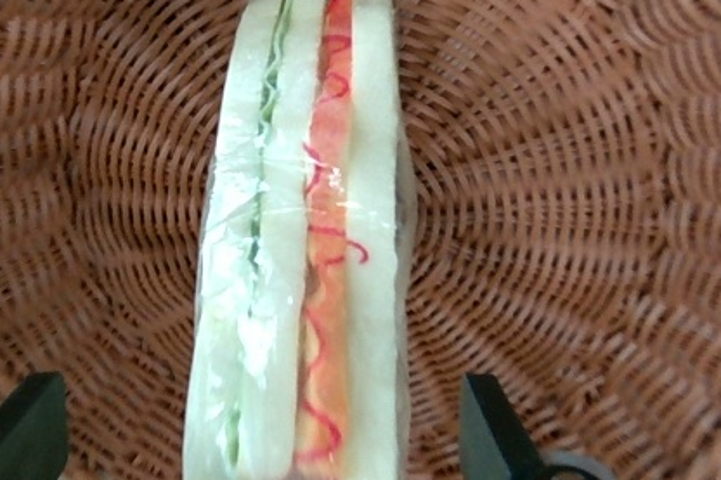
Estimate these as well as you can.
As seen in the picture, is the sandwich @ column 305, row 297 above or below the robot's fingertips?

above

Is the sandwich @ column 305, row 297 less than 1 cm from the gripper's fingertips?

no

